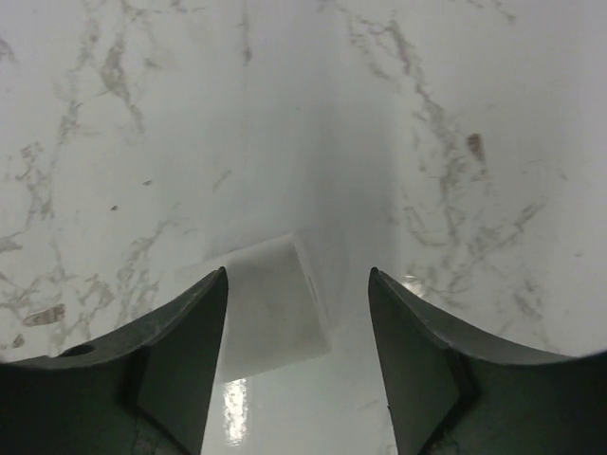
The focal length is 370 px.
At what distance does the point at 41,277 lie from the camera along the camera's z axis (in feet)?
0.65

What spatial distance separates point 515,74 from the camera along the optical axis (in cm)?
17.3

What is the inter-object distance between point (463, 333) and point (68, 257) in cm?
19.8

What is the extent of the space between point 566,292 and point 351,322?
10.0 centimetres

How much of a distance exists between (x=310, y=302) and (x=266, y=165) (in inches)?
2.83

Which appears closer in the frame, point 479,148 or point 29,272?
point 479,148

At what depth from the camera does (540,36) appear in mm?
172

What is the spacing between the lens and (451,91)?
6.93 inches

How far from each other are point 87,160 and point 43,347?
0.10 m

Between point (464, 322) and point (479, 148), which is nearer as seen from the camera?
point (464, 322)

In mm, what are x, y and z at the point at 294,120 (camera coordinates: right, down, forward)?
(-4, -53, 184)

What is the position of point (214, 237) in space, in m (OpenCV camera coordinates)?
(-0.044, 0.005, 0.189)

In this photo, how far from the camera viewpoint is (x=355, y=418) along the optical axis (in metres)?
0.18

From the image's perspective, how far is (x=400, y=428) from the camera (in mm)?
104

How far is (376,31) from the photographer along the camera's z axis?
7.09 inches

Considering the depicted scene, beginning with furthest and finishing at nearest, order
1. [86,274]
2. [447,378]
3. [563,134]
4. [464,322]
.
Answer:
[86,274] > [563,134] > [464,322] > [447,378]

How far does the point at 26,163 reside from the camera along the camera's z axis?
0.20m

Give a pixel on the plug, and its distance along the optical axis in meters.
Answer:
(276, 303), 0.185 meters
